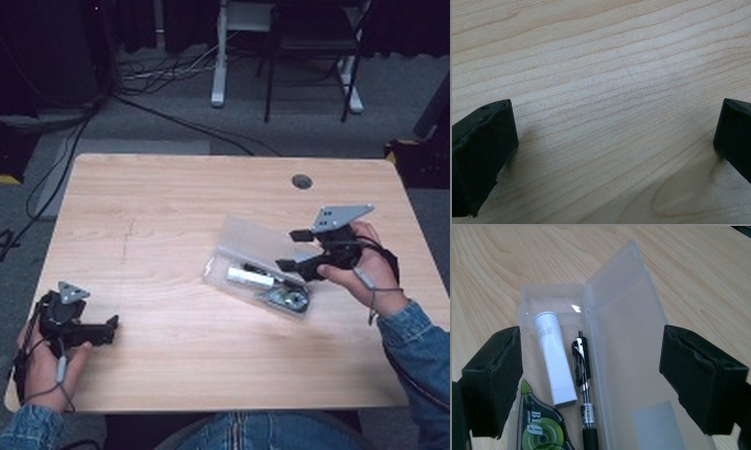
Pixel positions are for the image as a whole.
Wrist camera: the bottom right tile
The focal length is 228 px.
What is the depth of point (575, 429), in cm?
18.8
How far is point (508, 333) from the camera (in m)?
0.091
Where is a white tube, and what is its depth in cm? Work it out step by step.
Pixel: (554, 356)
Edge pixels: (544, 360), (564, 356)
Size in pixels = √((564 - 544)² + (360 - 356)²) = 20 px
True size ≈ 1.8 cm
Distance = focal length · true size / size in pixels = 228 · 1.8 / 20 = 20.5 cm
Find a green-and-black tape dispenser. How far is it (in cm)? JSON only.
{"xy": [540, 427], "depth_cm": 17.3}
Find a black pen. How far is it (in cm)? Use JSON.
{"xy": [584, 380], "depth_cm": 20.0}
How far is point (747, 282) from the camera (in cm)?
29.7
